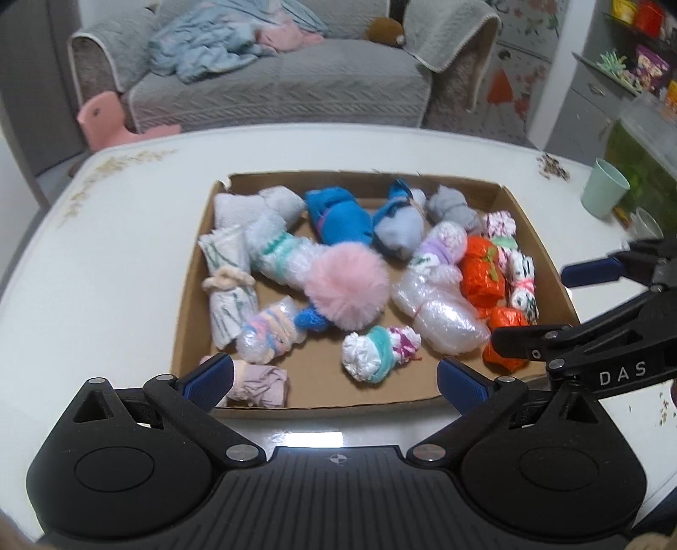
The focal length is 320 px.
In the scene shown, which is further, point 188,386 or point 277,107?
point 277,107

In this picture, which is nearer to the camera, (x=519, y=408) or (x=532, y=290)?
(x=519, y=408)

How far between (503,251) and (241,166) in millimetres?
342

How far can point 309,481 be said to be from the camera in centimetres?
5.0

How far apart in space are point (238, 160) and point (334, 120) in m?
0.822

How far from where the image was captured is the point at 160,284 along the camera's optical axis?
280 mm

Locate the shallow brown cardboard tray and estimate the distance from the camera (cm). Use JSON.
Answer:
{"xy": [321, 408], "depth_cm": 18.3}

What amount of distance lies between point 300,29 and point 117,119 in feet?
2.938

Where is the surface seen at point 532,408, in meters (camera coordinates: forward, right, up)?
(0.078, 0.059, -0.036)

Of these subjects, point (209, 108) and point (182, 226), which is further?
point (209, 108)

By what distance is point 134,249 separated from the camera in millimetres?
304

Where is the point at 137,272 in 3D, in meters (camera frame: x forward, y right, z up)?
(0.286, -0.213, 0.017)

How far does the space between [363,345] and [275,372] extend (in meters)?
0.063

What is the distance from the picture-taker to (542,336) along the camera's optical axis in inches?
5.32

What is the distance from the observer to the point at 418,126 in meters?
1.133

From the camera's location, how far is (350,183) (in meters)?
0.323

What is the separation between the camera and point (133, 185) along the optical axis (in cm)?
37.4

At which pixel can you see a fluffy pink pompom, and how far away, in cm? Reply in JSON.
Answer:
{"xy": [345, 287], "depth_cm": 22.0}

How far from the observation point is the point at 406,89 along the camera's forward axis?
0.993m
